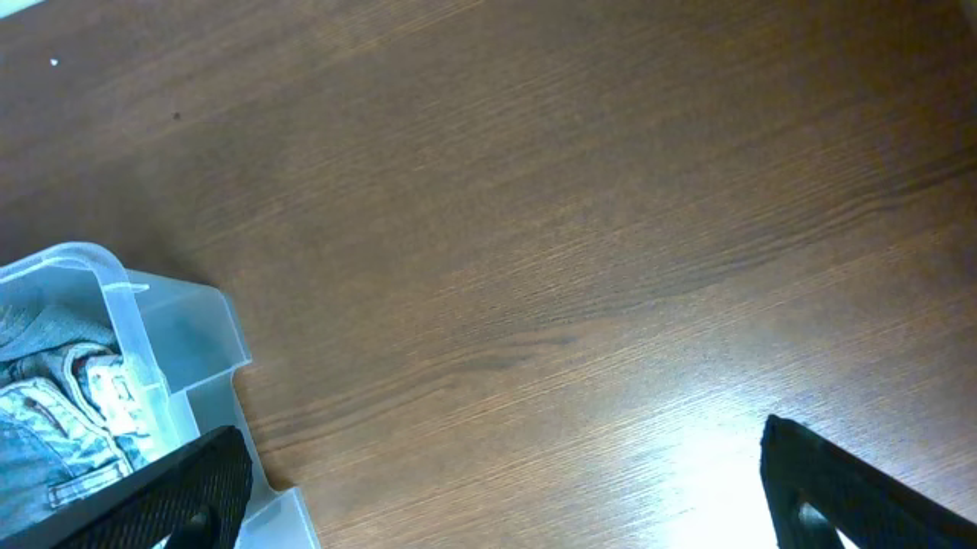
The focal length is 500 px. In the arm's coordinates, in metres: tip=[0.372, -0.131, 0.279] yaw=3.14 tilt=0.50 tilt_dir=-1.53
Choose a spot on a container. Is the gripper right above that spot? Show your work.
Container: pixel (171, 317)
Where the gripper would land: (495, 343)
Offset right in the image ≈ -0.194 m
Offset up in the image ≈ 0.020 m
Image right, in the arm's axes = (cos(yaw), sin(yaw)) = (cos(3.14), sin(3.14)) = (-1.000, 0.002)
Image up, in the arm's axes = (-sin(yaw), cos(yaw)) = (-0.002, -1.000)
Move = offset right × image right + offset up × image up = -0.194 × (-1.000, 0.002) + 0.020 × (-0.002, -1.000) = (0.194, -0.020) m
Goal = tip + move = (0.372, -0.131) + (0.194, -0.020) = (0.566, -0.151) m
Length of the move = √(0.194² + (-0.020)²) = 0.195 m
Lined up (within 0.02 m)? 0.195 ≥ 0.02, so no
